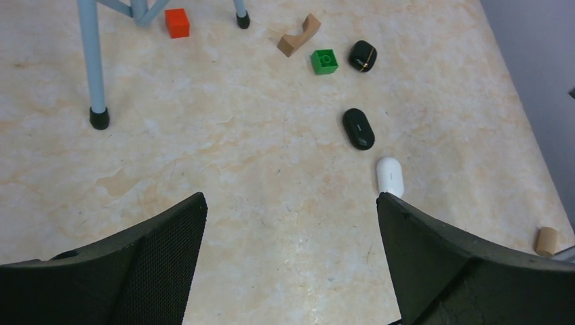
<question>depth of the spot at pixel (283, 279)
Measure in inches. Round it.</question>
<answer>14</answer>
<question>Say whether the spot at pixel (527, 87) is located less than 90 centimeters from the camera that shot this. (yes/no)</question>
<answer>yes</answer>
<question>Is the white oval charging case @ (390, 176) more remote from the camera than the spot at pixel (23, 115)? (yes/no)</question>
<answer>yes</answer>
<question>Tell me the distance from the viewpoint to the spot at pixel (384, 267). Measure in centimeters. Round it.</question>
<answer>41</answer>
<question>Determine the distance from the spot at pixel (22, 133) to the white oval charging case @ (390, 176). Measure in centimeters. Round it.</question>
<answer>45</answer>
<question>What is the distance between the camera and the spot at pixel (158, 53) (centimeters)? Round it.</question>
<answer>38</answer>
